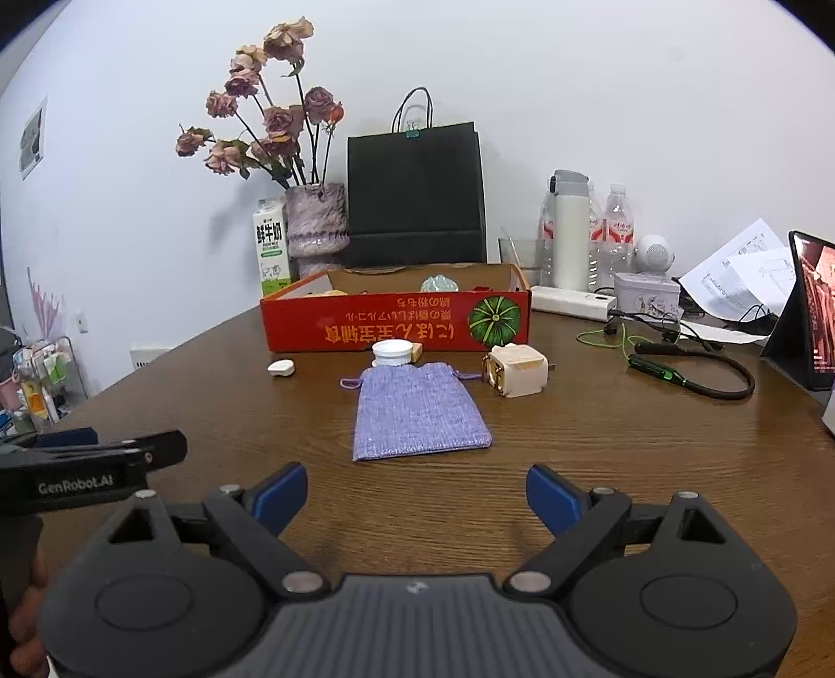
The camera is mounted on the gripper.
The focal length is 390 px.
How far do you reckon the brown wood-grain tabletop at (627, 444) is from the red box at (397, 326), in cm?
27.9
In this picture, how far from the camera is the brown wood-grain tabletop, in cm?
25.6
What is the distance between the cream charger at (517, 373) and the lilac woven pouch at (418, 412), measured point to point, in cm?
9.2
Along the viewing direction, how far away is the cream charger, in cm?
32.7
Checking: how far is the lilac woven pouch from my camera right now, in cm?
31.3
